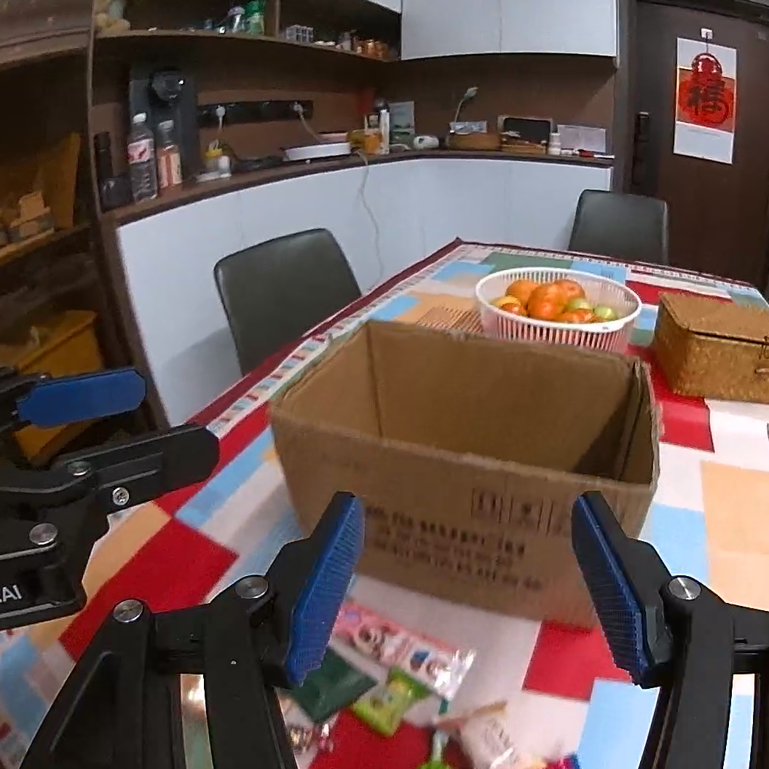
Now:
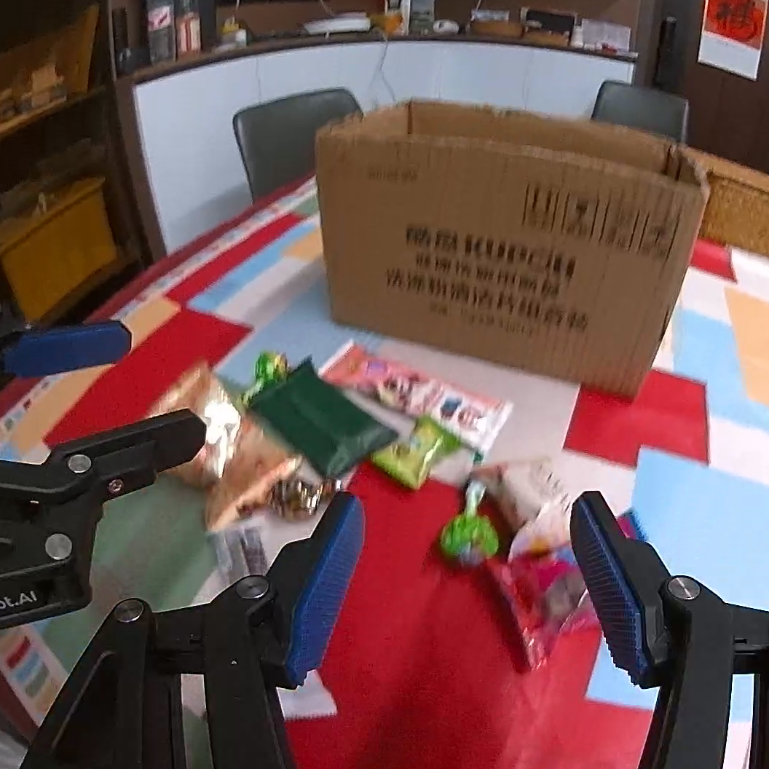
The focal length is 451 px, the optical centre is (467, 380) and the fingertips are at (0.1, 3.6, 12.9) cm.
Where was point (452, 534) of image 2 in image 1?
out of view
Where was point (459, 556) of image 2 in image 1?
out of view
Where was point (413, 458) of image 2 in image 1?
[387, 709]
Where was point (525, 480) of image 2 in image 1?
[479, 738]
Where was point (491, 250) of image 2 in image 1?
[444, 532]
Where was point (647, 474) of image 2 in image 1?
[599, 706]
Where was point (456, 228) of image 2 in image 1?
[410, 513]
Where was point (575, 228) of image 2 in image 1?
[522, 522]
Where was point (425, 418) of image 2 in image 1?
[396, 670]
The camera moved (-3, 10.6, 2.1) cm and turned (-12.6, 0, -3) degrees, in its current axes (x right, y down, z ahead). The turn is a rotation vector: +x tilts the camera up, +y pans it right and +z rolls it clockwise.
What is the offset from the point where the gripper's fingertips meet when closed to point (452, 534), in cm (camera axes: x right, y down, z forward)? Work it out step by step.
Match in image 1: out of view, so can't triangulate
Depth by eye ~ 19.7 cm
Right of the camera ~ -0.7 cm
Down from the camera ~ 7.0 cm
From the fingertips = (right, down, depth) - fingertips = (-0.7, 7.0, 19.7) - (0.1, 3.6, 12.9) = (-0.8, 3.4, 6.8) cm
Is that point where the fingertips would close? no
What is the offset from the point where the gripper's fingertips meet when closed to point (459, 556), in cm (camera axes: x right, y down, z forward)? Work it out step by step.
Match in image 1: out of view, so can't triangulate
Depth by eye ~ 19.3 cm
Right of the camera ~ -0.3 cm
Down from the camera ~ 8.0 cm
From the fingertips = (right, down, depth) - fingertips = (-0.3, 8.0, 19.3) - (0.1, 3.6, 12.9) = (-0.4, 4.4, 6.4) cm
Is that point where the fingertips would close? no
